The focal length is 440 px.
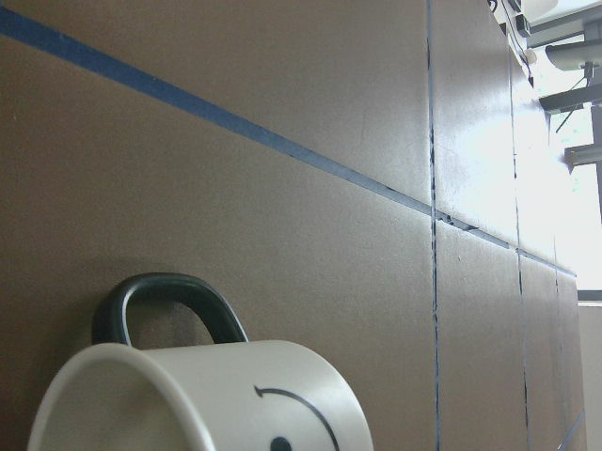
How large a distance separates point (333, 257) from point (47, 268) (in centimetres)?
18.6

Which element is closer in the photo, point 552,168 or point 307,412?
point 307,412

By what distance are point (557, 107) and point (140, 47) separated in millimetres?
1321

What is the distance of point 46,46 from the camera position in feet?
0.539

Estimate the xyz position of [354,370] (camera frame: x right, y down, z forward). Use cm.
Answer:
(3.8, 10.3, 31.5)

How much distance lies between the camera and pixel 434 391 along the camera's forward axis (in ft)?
1.387

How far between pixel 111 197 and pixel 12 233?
0.039 metres

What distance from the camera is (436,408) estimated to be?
0.428m

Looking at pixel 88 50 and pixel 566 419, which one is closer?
pixel 88 50

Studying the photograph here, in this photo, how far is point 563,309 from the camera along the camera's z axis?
3.573 feet

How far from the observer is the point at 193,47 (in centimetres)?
22.0

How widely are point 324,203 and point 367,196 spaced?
0.060m

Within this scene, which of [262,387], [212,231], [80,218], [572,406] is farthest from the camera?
[572,406]

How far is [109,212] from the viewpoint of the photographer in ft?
0.588

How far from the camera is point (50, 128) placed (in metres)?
0.163

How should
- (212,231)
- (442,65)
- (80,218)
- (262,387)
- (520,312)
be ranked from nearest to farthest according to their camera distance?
(262,387), (80,218), (212,231), (442,65), (520,312)

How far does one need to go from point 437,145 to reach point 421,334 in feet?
0.678

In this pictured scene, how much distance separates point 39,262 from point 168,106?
0.298 ft

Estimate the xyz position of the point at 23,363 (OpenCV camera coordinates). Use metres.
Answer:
(-0.096, 0.047, 0.151)

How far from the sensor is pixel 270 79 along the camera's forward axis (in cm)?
26.5

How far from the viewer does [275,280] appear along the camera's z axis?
25.5 cm

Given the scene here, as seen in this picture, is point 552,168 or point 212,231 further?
point 552,168

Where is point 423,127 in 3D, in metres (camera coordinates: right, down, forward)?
(0.127, -0.104, 0.451)
